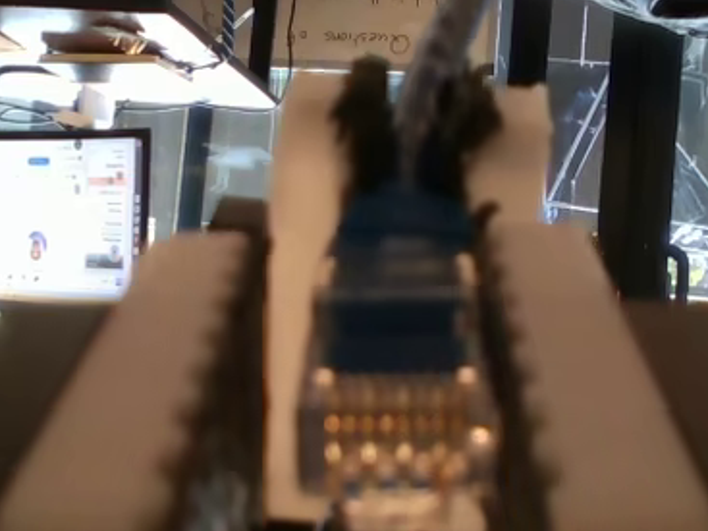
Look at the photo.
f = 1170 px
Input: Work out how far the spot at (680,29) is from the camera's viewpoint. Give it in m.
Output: 2.03 metres
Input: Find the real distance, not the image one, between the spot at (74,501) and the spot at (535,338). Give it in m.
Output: 0.04 metres
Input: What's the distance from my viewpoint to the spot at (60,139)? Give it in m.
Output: 2.09 metres
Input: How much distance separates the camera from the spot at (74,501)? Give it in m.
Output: 0.07 metres
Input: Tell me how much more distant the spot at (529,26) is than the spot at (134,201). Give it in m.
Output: 0.39 metres
